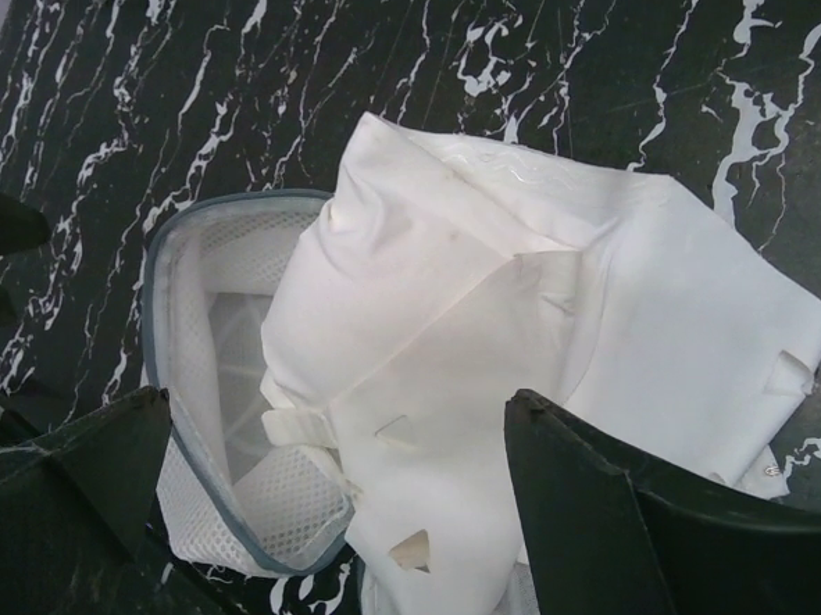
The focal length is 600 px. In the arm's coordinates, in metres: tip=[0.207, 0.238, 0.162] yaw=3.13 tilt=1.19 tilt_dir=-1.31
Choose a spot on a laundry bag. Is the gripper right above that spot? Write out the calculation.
Laundry bag: pixel (254, 510)
Where the gripper would land: (489, 426)
Error right in the image ≈ -0.106 m
Error up in the image ≈ -0.033 m
Image right, in the arm's axes = (cos(yaw), sin(yaw)) = (cos(3.13), sin(3.13)) = (-1.000, 0.012)
Image up, in the arm's axes = (-sin(yaw), cos(yaw)) = (-0.012, -1.000)
Move = error right × image right + error up × image up = -0.106 × (-1.000, 0.012) + (-0.033) × (-0.012, -1.000) = (0.106, 0.032) m
Target = tip + move = (0.207, 0.238) + (0.106, 0.032) = (0.313, 0.270) m
Length of the move = √(0.106² + 0.032²) = 0.111 m
Lined up (within 0.02 m)? 0.111 ≥ 0.02, so no
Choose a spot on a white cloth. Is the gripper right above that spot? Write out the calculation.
White cloth: pixel (504, 268)
Where the gripper would land: (489, 426)
Error right in the image ≈ 0.013 m
Error up in the image ≈ 0.059 m
Image right, in the arm's axes = (cos(yaw), sin(yaw)) = (cos(3.13), sin(3.13)) = (-1.000, 0.012)
Image up, in the arm's axes = (-sin(yaw), cos(yaw)) = (-0.012, -1.000)
Move = error right × image right + error up × image up = 0.013 × (-1.000, 0.012) + 0.059 × (-0.012, -1.000) = (-0.014, -0.059) m
Target = tip + move = (0.207, 0.238) + (-0.014, -0.059) = (0.193, 0.179) m
Length of the move = √((-0.014)² + (-0.059)²) = 0.061 m
Lined up (within 0.02 m)? 0.061 ≥ 0.02, so no
